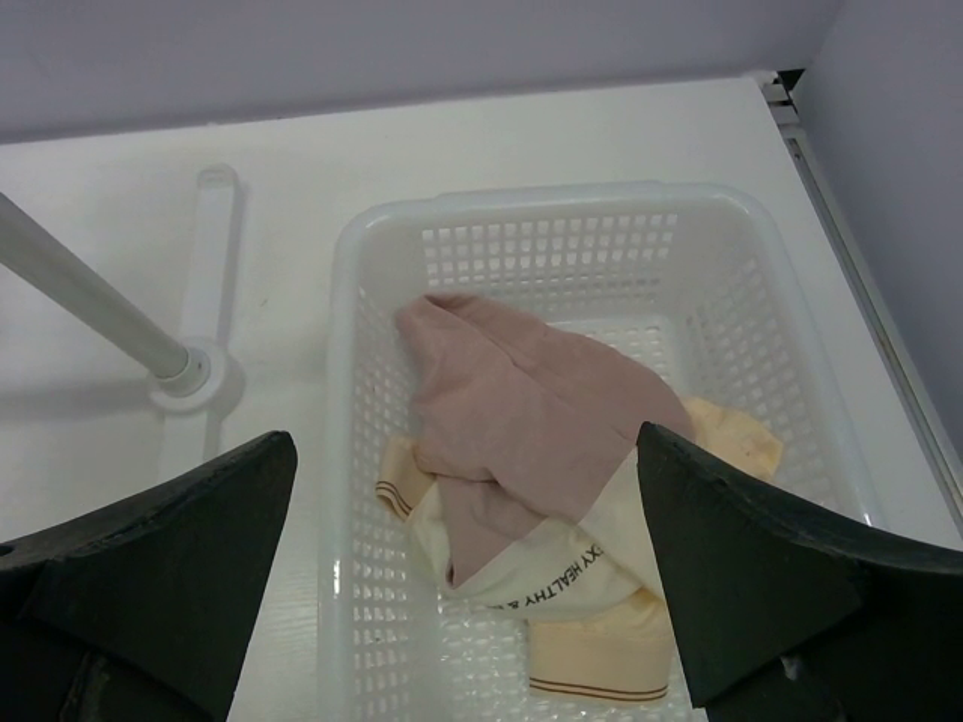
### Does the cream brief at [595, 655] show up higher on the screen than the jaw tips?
No.

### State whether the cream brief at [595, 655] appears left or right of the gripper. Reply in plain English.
From the hand's current position, the cream brief at [595, 655] is to the right.

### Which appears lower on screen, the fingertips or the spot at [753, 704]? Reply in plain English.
In the image, the spot at [753, 704] appears lower than the fingertips.

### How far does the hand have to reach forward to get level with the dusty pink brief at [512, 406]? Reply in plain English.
In the gripper's forward direction, the gap from the tips to the dusty pink brief at [512, 406] measures 13.9 centimeters.

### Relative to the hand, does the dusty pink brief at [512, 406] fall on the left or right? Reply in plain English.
To line up with the dusty pink brief at [512, 406], the gripper must shift right.

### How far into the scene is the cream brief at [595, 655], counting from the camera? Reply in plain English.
The estimated depth of the cream brief at [595, 655] from the camera is 32.2 centimeters.

